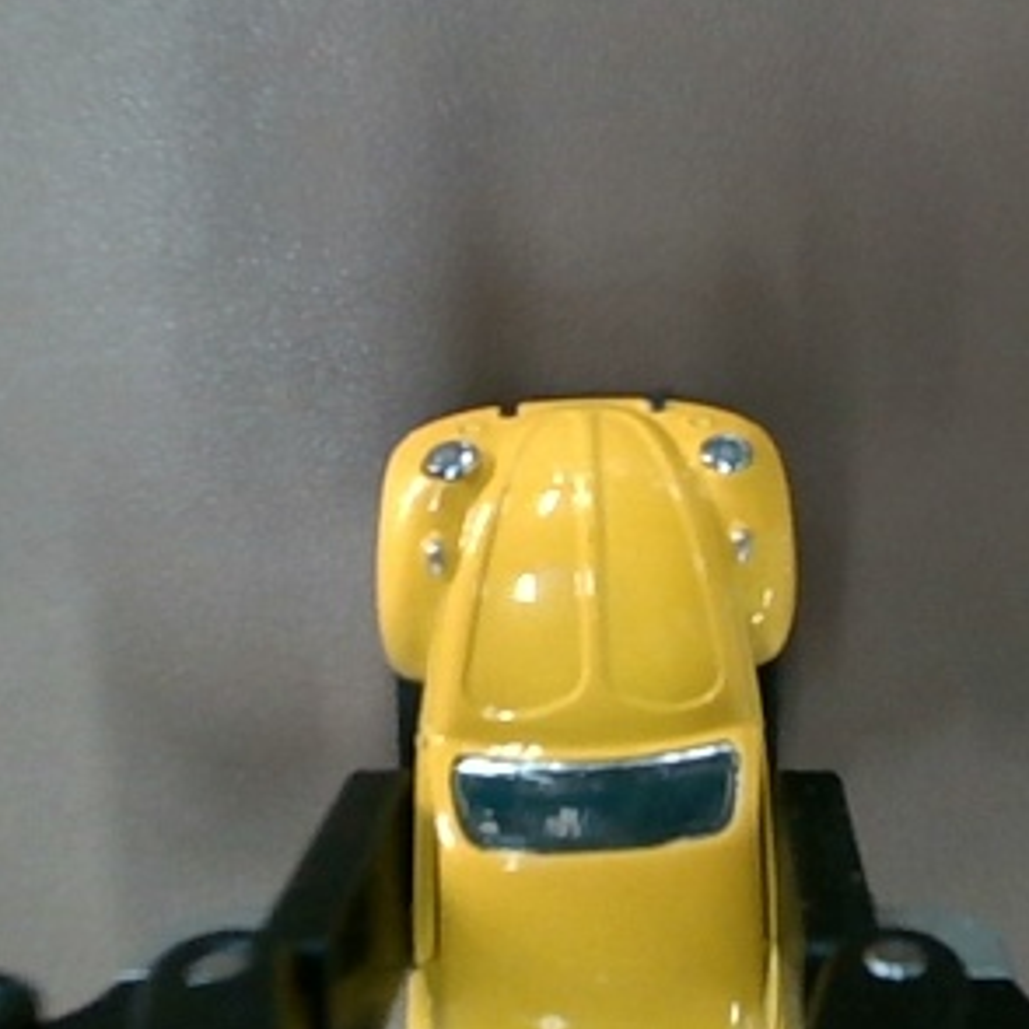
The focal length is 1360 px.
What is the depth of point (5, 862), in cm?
15.6
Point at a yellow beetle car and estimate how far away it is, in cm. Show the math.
Pixel: (586, 824)
Edge pixels: (416, 778), (769, 775)
Size in the image = √((769 - 416)² + (778 - 775)²) = 353 px
Actual size ≈ 3.6 cm
Distance = focal length × actual size / size in the image = 1360 × 3.6 / 353 = 13.9 cm
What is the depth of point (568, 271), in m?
0.156
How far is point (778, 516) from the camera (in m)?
0.148
